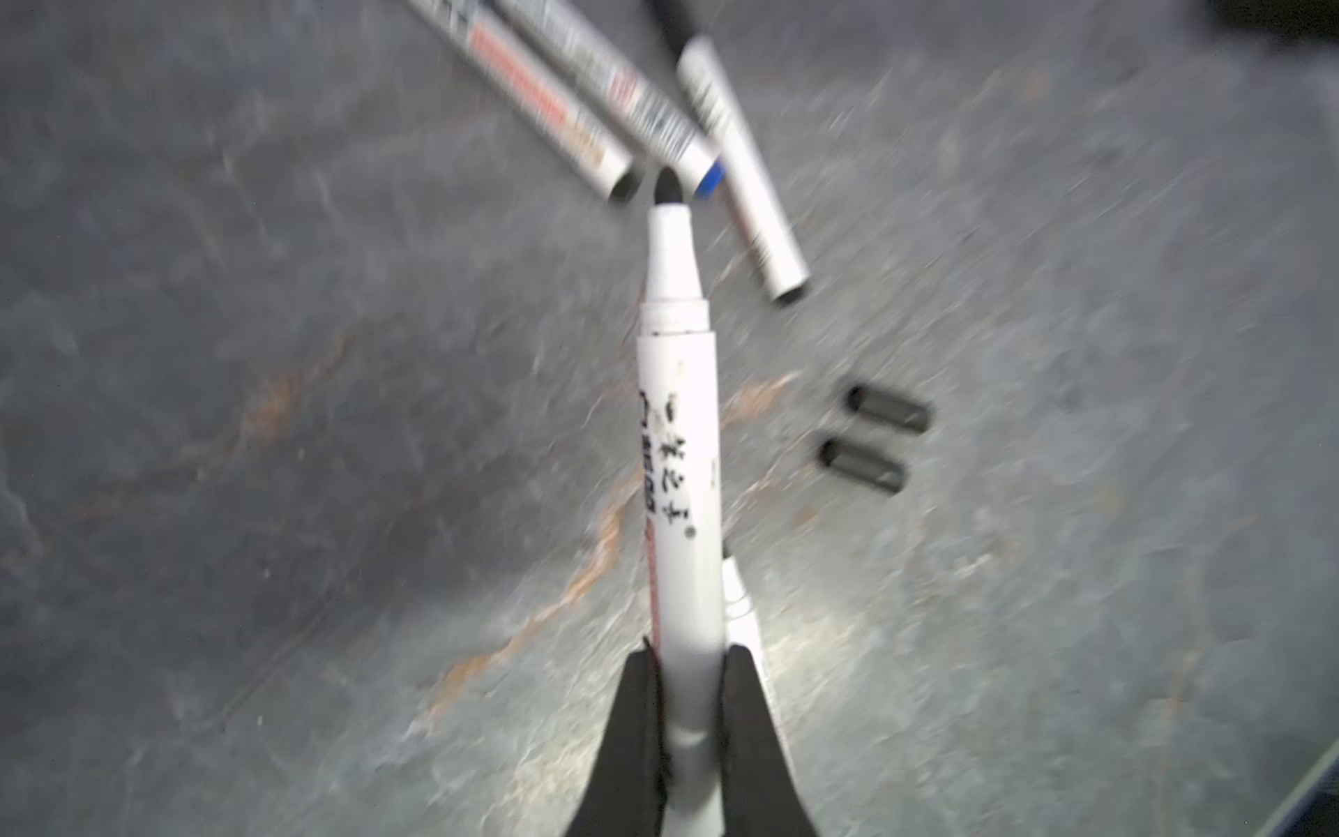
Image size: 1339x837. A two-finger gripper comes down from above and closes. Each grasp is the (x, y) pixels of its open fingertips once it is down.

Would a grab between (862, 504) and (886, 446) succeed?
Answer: Yes

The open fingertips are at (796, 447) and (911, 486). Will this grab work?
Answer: Yes

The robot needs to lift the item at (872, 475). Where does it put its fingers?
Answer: [[799, 433], [911, 491]]

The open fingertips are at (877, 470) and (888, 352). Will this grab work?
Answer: No

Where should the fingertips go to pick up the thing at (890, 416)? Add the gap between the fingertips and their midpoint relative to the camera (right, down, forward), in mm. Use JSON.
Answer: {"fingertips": [[811, 391], [951, 422]], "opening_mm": 74, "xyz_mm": [91, -2, 208]}

